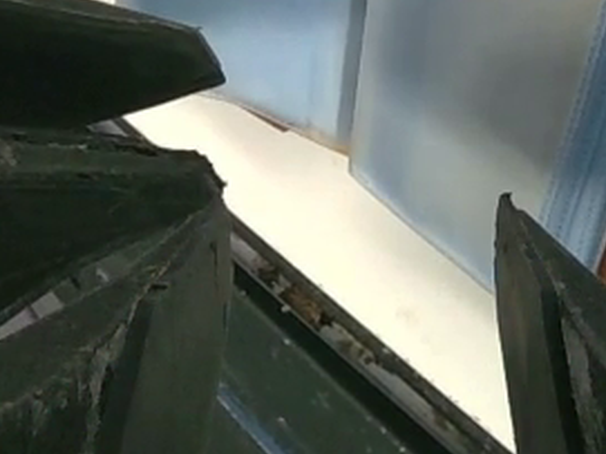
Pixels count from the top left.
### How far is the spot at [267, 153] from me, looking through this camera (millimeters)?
264mm

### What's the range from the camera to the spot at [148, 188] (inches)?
6in

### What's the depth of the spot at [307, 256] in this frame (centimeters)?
27cm

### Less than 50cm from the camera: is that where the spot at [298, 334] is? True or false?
true

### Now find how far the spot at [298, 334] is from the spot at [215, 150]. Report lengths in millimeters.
69mm

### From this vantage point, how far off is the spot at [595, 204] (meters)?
0.16m

